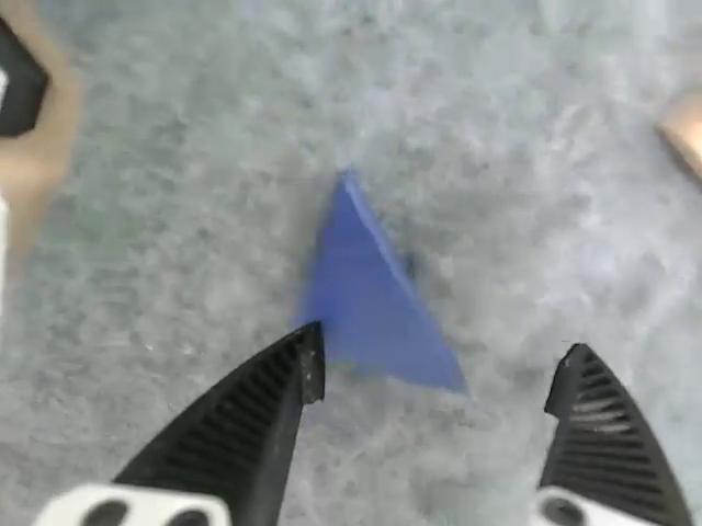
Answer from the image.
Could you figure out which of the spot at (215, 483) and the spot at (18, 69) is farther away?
the spot at (18, 69)

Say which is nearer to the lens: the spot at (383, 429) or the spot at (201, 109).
the spot at (201, 109)

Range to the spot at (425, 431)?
16.8 centimeters

